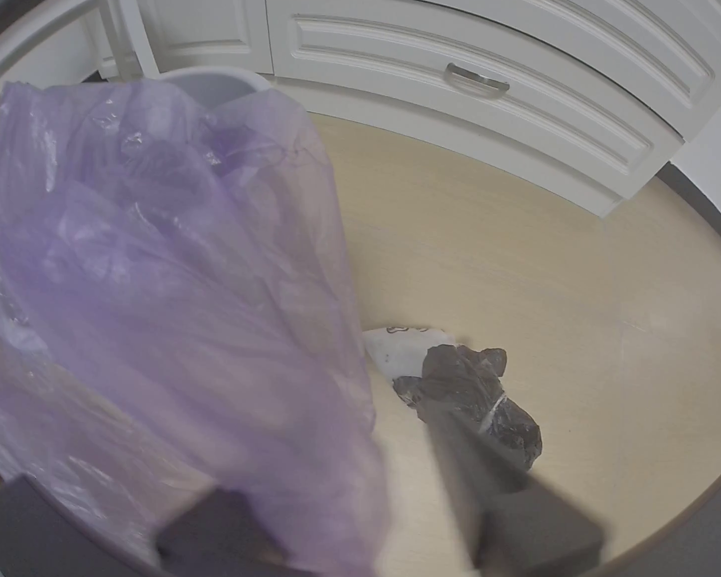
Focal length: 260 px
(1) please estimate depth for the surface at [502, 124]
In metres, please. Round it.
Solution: around 0.37 metres
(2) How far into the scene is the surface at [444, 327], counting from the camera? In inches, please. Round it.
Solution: around 13 inches
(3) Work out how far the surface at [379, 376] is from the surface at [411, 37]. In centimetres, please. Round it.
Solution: around 50 centimetres
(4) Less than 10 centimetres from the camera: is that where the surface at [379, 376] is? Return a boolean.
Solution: false
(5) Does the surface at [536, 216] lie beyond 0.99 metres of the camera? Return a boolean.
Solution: false
